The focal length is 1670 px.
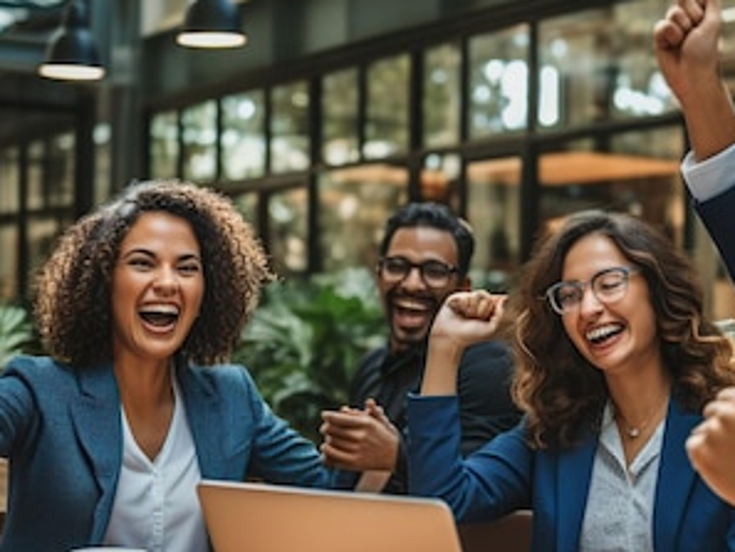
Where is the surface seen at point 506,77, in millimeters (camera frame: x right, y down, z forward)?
(860, -1229, 10366)

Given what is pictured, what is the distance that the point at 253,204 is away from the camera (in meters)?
13.4

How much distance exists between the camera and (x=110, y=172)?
48.4 ft

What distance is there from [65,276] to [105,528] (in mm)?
510

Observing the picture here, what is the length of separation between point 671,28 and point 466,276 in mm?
2371

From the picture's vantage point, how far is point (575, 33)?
9743 millimetres

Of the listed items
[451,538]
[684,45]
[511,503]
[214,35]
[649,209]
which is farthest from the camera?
[649,209]

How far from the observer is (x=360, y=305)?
25.8 feet

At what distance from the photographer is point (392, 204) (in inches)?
455

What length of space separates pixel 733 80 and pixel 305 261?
4845mm

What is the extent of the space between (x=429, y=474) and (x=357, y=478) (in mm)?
653

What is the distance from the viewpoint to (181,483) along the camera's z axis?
2.92 meters

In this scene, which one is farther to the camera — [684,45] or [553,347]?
[553,347]

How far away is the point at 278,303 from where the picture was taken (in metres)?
8.86

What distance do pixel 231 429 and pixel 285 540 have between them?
1.09 meters

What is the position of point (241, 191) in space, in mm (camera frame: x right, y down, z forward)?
(-1015, -678, 13631)

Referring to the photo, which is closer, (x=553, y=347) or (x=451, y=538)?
(x=451, y=538)

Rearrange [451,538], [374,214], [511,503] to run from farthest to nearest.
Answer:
[374,214], [511,503], [451,538]

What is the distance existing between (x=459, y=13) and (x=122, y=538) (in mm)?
8137

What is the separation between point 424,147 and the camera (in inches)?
443

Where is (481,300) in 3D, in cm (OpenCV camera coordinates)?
(20, 4, 291)

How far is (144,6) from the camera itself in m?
14.7

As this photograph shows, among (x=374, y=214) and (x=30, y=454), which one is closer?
(x=30, y=454)
